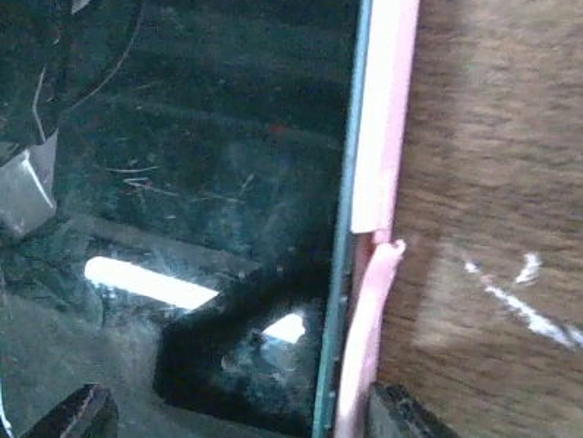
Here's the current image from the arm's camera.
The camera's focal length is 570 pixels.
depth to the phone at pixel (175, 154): 86 millimeters
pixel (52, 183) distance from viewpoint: 97 millimeters
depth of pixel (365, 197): 78 millimeters
